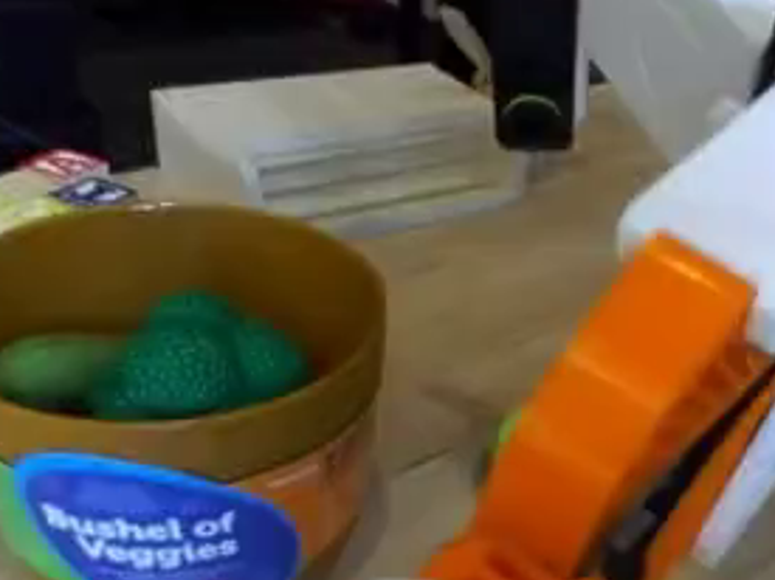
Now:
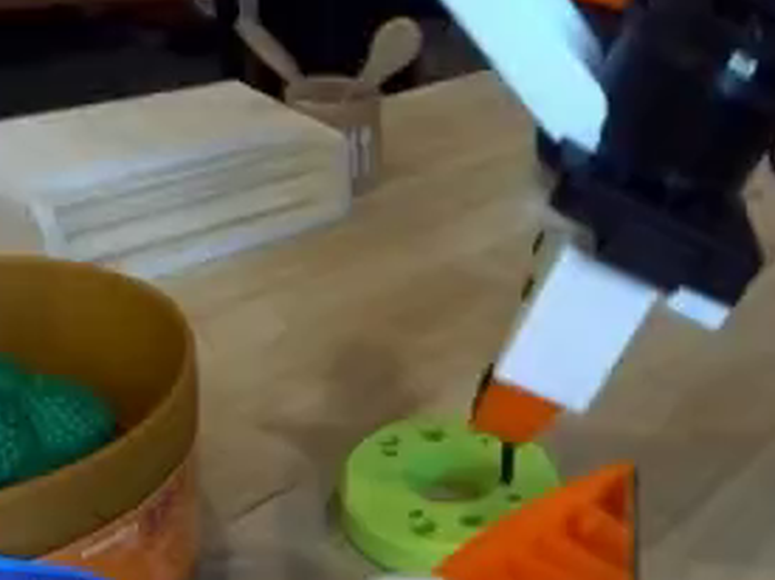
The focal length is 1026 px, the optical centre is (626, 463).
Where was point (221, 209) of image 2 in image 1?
[404, 184]
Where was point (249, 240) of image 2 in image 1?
[426, 216]
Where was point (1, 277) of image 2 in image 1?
[218, 225]
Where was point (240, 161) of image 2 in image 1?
[428, 140]
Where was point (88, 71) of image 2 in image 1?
[277, 48]
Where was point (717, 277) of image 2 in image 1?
moved
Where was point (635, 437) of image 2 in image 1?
out of view
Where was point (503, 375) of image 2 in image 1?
hidden
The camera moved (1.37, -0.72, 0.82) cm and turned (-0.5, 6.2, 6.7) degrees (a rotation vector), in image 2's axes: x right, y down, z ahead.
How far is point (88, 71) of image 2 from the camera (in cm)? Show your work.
In image 1: (277, 48)
Lens distortion: small
Without the rotation = (277, 48) rotated by (0.5, -6.2, -6.7) degrees = (97, 70)
Shift in x = 97 - 88 = 9 px, too small to triangulate
Estimated depth: about 283.1 cm
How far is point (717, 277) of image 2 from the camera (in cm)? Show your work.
In image 1: it moved, so can't triangulate
Estimated depth: about 30.5 cm
